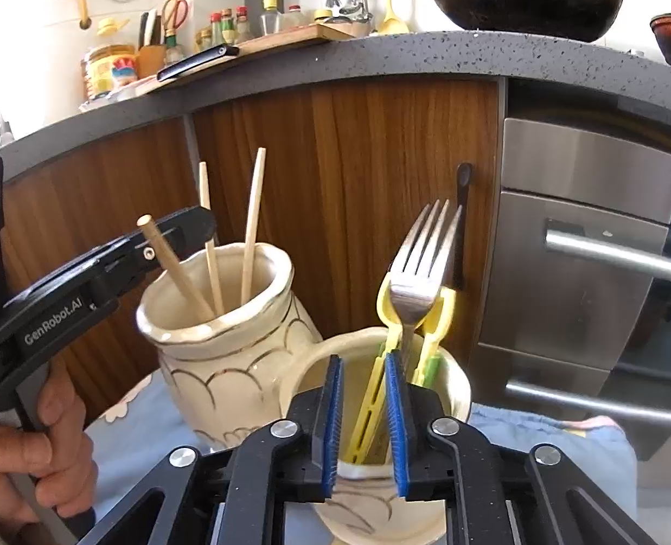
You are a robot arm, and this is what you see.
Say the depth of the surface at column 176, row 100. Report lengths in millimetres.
428 mm
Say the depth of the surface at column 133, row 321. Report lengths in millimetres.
472 mm
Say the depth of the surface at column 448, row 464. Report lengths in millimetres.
65 mm
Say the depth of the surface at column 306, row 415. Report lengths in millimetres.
86 mm
